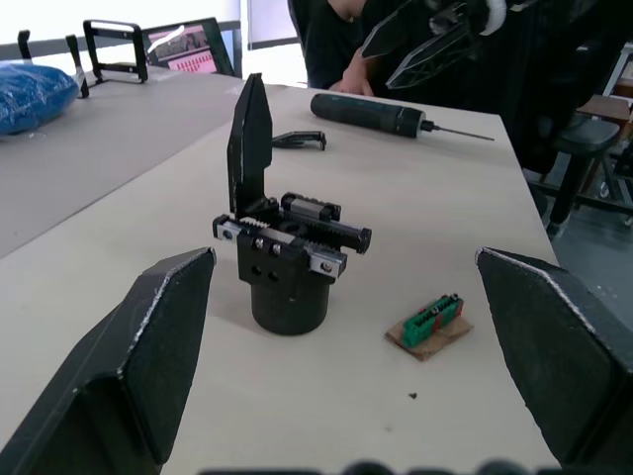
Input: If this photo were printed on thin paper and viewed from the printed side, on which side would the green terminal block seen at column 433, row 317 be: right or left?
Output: Right
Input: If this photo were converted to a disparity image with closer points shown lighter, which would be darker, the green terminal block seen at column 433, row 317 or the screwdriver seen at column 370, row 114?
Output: The screwdriver
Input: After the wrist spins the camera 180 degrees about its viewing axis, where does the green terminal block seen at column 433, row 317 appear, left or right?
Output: Left
